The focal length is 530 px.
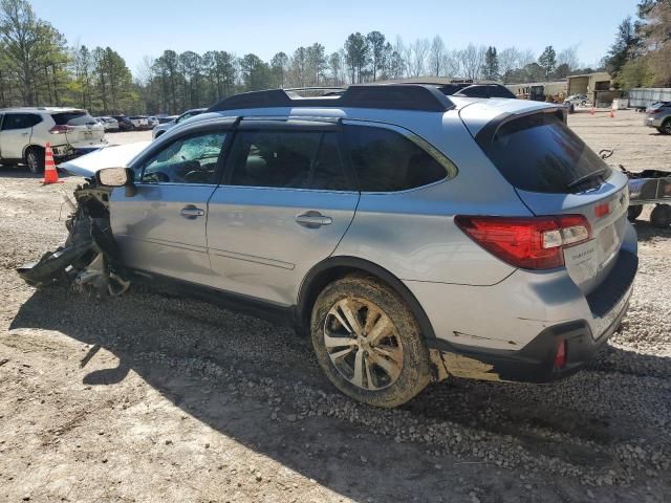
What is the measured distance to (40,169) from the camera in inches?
563

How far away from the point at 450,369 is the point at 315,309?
904mm

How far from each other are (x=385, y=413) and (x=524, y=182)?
1.54 metres

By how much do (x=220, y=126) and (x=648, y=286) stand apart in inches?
159

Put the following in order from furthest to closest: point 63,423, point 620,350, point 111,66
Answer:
1. point 111,66
2. point 620,350
3. point 63,423

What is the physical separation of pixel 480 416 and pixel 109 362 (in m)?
2.60

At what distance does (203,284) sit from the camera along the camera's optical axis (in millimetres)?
3951

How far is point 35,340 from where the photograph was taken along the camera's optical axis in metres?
4.19

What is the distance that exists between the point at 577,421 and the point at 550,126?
1703mm

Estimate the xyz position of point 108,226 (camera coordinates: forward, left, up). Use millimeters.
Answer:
(4902, 2119, 230)

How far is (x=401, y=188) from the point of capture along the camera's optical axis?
2.83 metres

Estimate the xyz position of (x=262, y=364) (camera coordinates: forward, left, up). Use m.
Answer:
(3.73, 0.52, -0.80)

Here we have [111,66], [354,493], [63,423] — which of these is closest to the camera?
[354,493]

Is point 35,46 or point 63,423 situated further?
point 35,46

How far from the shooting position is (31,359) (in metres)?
3.87

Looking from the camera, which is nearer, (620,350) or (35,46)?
(620,350)

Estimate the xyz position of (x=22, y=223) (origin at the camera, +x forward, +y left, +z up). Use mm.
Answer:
(7980, 4755, 422)

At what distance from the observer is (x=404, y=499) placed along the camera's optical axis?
2.45 m

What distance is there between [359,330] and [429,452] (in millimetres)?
761

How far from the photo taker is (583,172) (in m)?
2.92

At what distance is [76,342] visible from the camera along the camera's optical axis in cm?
414

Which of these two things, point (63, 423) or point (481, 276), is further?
point (63, 423)

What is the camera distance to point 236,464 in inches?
107
